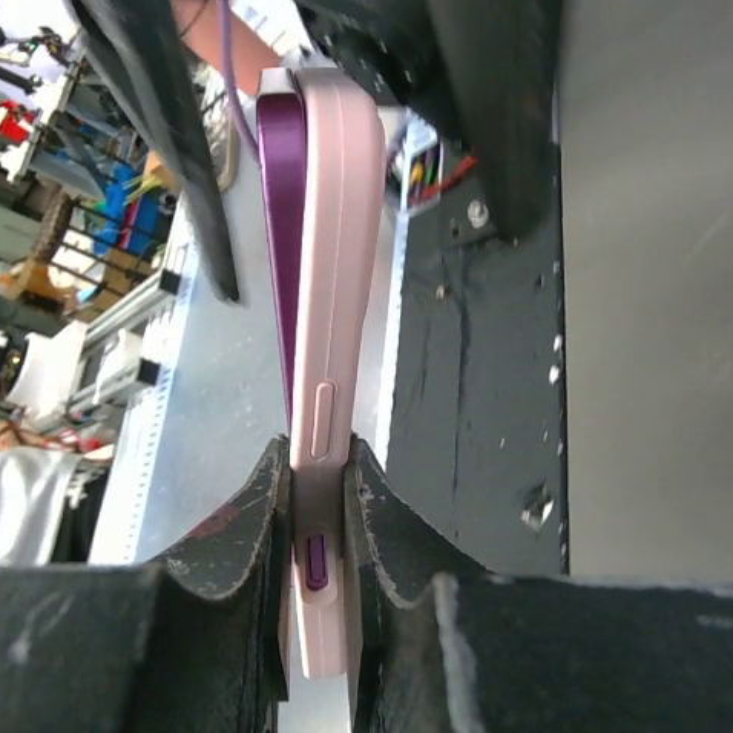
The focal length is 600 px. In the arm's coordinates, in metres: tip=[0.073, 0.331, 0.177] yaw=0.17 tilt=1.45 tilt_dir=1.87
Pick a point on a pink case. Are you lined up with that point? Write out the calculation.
Pink case: at (344, 192)
Going straight down, the gripper lands at: (629, 554)
Offset right in the image ~ 0.055 m (measured parallel to the ground, though from here the point appears left of the landing spot)
Offset up in the image ~ 0.015 m
Image right, in the arm's axes = (cos(yaw), sin(yaw)) = (cos(0.17), sin(0.17)) = (0.986, 0.169)
Image up, in the arm's axes = (-sin(yaw), cos(yaw)) = (-0.169, 0.986)
Move = offset right * image right + offset up * image up = 0.055 * (0.986, 0.169) + 0.015 * (-0.169, 0.986) = (0.052, 0.024) m
Goal = tip + move = (0.073, 0.331) + (0.052, 0.024) = (0.125, 0.355) m
Length of the move = sqrt(0.052**2 + 0.024**2) = 0.057 m
Lined up (within 0.02 m)? 0.057 >= 0.02, so no
